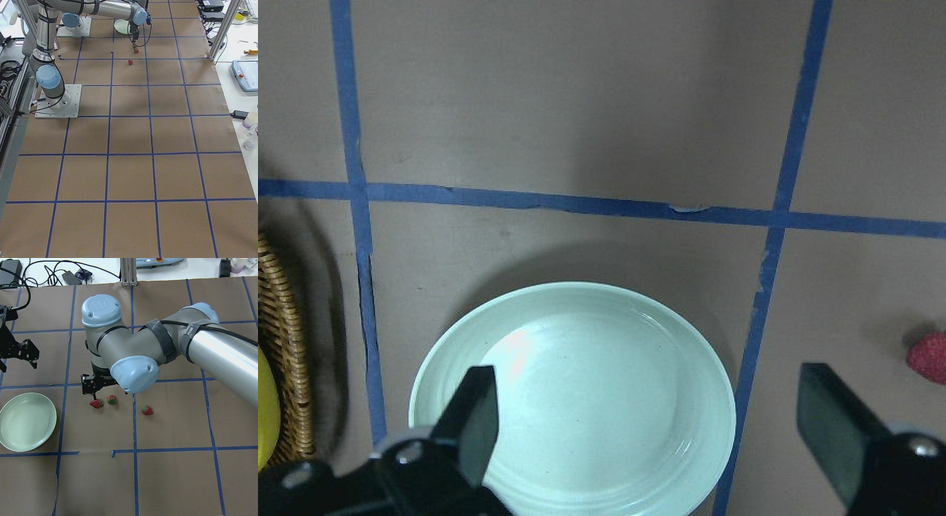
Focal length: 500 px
Estimate the distance from the camera to the plate near (580, 399).
Options: 31.8 centimeters | 19.9 centimeters | 50.8 centimeters
-> 31.8 centimeters
i need the depth for pixel (596, 273)
Options: 15.6 centimeters | 8.2 centimeters | 29.6 centimeters
-> 29.6 centimeters
How far away does pixel (363, 77) sit from the point where this was shot?
Options: 103.9 centimeters | 51.7 centimeters | 12.8 centimeters | 25.7 centimeters
-> 25.7 centimeters
